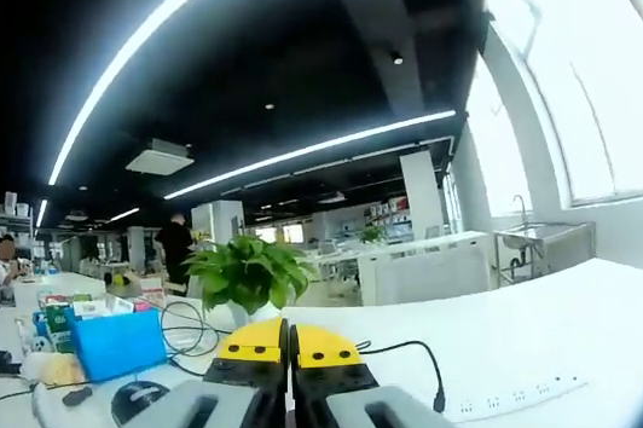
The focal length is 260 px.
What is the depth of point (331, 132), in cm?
381.8
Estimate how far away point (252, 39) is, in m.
1.97
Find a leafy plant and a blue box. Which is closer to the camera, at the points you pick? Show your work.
Leafy plant: pixel (243, 275), depth ≈ 63.5 cm
Blue box: pixel (116, 345), depth ≈ 37.0 cm
Depths: 37.0 < 63.5
Closer to the camera: blue box
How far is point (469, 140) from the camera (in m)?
3.53
